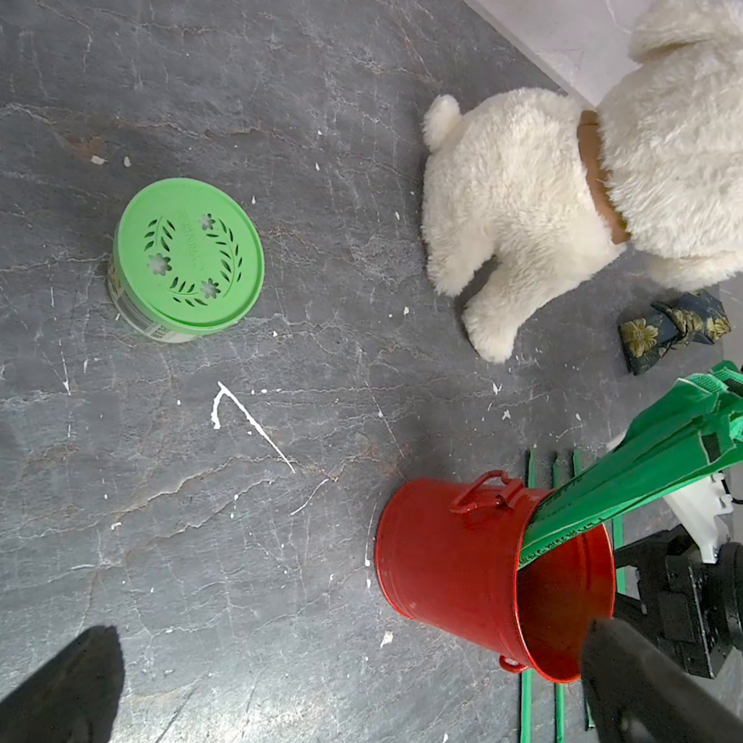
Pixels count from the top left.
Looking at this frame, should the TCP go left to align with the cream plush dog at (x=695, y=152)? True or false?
false
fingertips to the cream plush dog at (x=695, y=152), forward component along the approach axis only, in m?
around 0.226 m
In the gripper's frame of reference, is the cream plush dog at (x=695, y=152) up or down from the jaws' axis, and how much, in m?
up 0.073 m
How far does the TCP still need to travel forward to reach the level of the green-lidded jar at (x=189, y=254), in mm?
around 162 mm
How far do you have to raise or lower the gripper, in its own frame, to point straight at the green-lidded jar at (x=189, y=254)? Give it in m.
up 0.036 m
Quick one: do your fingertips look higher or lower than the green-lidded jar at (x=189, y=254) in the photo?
lower
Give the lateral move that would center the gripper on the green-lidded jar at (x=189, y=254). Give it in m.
left 0.075 m
